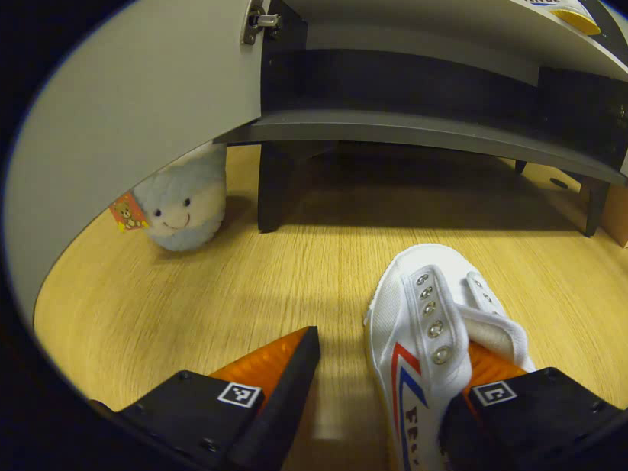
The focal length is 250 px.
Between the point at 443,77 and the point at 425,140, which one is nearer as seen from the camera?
the point at 425,140

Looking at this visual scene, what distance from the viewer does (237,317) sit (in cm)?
17.3

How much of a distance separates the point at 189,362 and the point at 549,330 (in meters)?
0.287

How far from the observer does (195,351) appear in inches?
5.84

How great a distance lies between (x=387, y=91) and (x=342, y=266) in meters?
0.357

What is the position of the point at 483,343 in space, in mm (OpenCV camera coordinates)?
(73, 59, 81)

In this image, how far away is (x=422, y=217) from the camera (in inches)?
9.87

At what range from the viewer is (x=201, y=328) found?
0.165 m

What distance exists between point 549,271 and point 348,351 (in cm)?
22.3

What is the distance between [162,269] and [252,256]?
103mm

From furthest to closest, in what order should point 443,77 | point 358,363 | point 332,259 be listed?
point 443,77, point 332,259, point 358,363

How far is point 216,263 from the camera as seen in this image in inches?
8.62

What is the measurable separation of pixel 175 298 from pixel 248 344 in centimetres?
8.6

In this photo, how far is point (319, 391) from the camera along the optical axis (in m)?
0.125

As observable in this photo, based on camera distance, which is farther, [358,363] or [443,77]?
[443,77]

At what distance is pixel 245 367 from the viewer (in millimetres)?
92

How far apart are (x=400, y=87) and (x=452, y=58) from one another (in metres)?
0.121

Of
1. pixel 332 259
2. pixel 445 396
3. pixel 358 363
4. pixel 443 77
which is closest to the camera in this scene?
pixel 445 396

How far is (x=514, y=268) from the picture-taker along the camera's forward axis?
177mm

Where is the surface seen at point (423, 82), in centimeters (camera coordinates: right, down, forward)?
(17.5, -30.5, 31.4)

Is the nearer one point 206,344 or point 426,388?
point 426,388

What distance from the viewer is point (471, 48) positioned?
0.752ft

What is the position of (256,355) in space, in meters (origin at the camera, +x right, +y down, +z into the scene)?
(-0.031, 0.066, 0.105)
